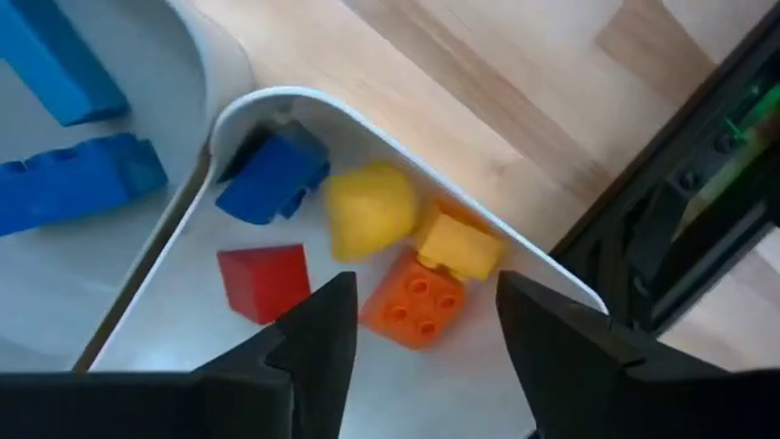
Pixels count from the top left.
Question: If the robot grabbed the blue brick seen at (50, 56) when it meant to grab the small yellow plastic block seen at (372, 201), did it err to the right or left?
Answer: left

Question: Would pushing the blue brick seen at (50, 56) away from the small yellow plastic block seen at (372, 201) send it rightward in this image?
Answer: no

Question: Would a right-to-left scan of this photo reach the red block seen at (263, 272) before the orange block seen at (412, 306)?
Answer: no

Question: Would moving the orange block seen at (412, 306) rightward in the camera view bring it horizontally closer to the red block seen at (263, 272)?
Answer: no

